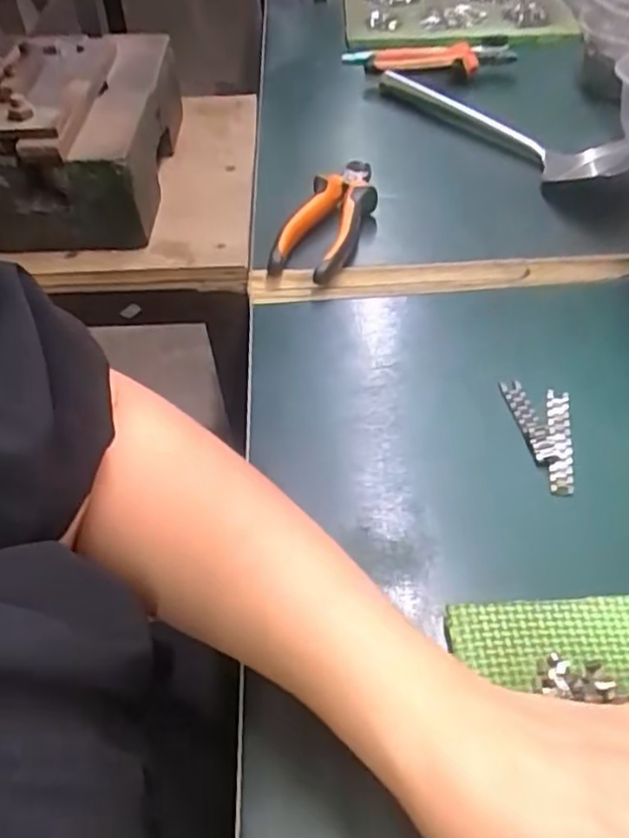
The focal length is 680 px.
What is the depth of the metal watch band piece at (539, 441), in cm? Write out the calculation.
Opposite edges: (513, 381), (569, 496)
True span parallel to the image plane ≈ 7.6 cm
Apparent span = √((569 - 513)² + (496 - 381)²) = 128 px
Depth = focal length × true span / apparent span = 680 × 7.6 / 128 = 40.4 cm
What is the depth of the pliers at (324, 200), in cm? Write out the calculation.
Opposite edges: (369, 164), (312, 277)
True span parallel to the image plane ≈ 9.7 cm
Apparent span = √((369 - 312)² + (277 - 164)²) = 127 px
Depth = focal length × true span / apparent span = 680 × 9.7 / 127 = 51.9 cm
